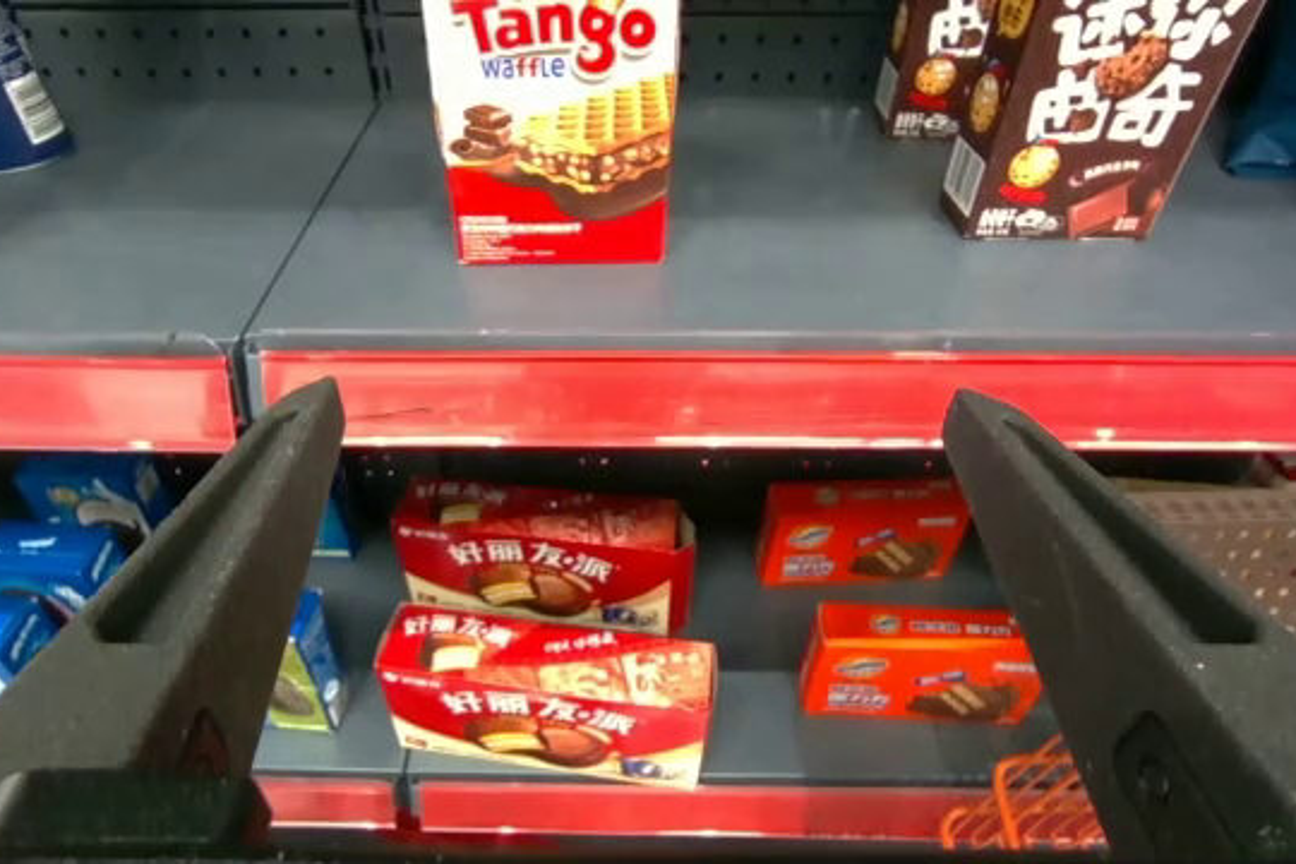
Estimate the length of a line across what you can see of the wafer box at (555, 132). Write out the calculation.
Real size ~ 9.8 cm
Edge pixels: (438, 132), (673, 132)
Apparent size = 673 - 438 = 235 px
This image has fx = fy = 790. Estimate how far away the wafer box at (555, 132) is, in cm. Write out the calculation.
Distance = focal length * real size / apparent size = 790 * 9.8 / 235 = 32.9 cm
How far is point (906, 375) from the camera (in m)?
0.32
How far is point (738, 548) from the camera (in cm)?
75.7
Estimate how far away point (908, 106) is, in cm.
45.0
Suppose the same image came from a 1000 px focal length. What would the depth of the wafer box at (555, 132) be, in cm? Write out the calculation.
Distance = focal length * real size / apparent size = 1000 * 9.8 / 235 = 41.7 cm
